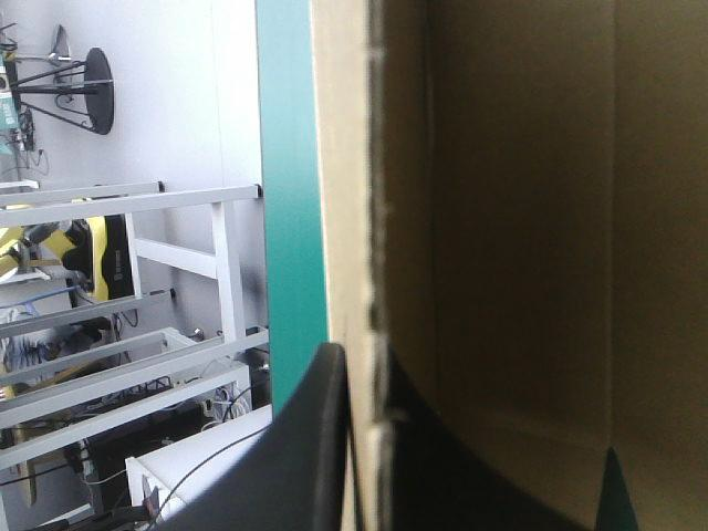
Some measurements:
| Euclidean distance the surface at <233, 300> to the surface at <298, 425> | 2.0 m |
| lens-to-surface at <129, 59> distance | 2.9 m |
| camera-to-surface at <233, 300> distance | 2.0 m |
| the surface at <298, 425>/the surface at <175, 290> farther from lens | The surface at <175, 290> |
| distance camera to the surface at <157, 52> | 2.6 m |
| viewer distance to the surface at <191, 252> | 2.3 m |
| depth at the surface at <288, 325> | 0.5 m |
